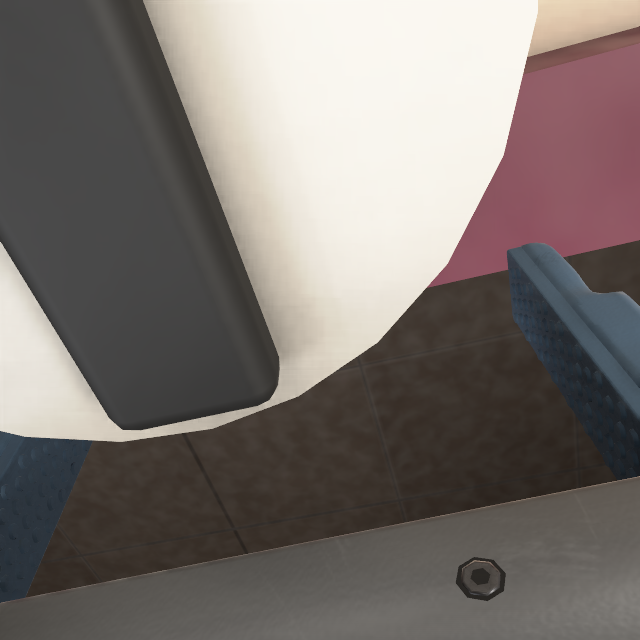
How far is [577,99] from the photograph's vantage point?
0.17 metres

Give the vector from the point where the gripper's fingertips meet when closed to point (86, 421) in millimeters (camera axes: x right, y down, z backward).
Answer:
(-24, 10, 77)

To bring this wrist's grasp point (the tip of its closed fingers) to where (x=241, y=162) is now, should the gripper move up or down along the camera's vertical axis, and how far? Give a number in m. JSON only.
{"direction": "up", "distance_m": 0.019}

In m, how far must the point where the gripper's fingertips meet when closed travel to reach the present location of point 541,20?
0.12

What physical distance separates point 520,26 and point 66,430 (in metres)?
0.07

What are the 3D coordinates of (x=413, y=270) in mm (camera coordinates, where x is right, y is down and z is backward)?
(10, -5, -65)

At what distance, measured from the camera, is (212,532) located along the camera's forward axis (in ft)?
5.29

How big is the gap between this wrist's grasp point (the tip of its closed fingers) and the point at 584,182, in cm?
10.1

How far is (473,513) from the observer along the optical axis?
0.07 m

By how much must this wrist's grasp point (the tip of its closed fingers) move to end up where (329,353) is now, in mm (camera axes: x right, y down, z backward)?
(8, 1, 83)

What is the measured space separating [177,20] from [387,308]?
0.117 ft

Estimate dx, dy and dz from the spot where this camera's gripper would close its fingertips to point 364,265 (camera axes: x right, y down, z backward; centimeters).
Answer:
(1.1, -0.9, 9.0)

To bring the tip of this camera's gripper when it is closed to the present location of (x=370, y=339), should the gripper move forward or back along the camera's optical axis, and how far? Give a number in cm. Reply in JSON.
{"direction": "back", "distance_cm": 8.4}

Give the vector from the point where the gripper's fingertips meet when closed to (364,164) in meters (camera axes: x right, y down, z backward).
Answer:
(0.011, -0.019, 0.096)

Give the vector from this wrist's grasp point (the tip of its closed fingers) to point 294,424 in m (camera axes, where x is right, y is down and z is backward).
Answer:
(-0.053, 0.241, -1.245)

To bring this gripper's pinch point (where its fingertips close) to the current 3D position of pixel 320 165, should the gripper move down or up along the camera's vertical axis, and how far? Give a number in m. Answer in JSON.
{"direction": "up", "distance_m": 0.019}

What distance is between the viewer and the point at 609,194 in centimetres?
18.3

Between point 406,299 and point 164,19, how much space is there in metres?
0.04

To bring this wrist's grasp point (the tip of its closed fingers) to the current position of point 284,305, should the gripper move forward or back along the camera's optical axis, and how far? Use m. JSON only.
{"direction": "back", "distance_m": 0.087}

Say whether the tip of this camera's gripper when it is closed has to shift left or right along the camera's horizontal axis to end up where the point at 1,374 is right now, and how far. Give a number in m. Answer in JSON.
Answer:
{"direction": "left", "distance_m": 0.032}
